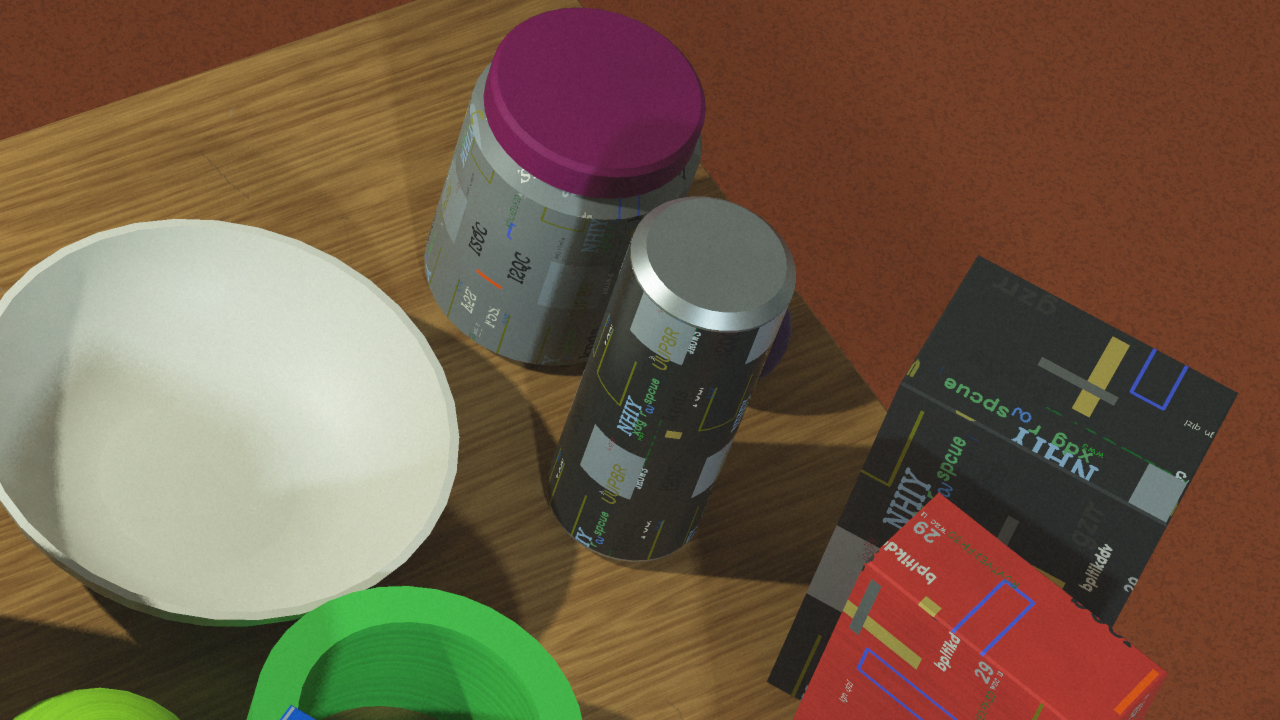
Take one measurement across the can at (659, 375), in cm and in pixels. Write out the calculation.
Actual span ≈ 5.2 cm
Opposite edges: (592, 349), (745, 409)
Span in pixels = √((745 - 592)² + (409 - 349)²) = 164 px
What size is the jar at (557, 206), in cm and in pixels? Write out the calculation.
Actual span ≈ 12.3 cm
Opposite edges: (503, 355), (626, 16)
Span in pixels = √((626 - 503)² + (355 - 16)²) = 361 px
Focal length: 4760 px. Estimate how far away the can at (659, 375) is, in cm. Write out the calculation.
Depth = focal length × actual span / span in pixels = 4760 × 5.2 / 164 = 150.9 cm
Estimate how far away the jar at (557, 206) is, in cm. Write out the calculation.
Depth = focal length × actual span / span in pixels = 4760 × 12.3 / 361 = 162.2 cm
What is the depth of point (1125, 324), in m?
2.692
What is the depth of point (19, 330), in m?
1.529
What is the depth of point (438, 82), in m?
1.675
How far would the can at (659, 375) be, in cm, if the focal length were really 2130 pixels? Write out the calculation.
Depth = focal length × actual span / span in pixels = 2130 × 5.2 / 164 = 67.5 cm
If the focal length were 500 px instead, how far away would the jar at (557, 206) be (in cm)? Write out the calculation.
Depth = focal length × actual span / span in pixels = 500 × 12.3 / 361 = 17.0 cm
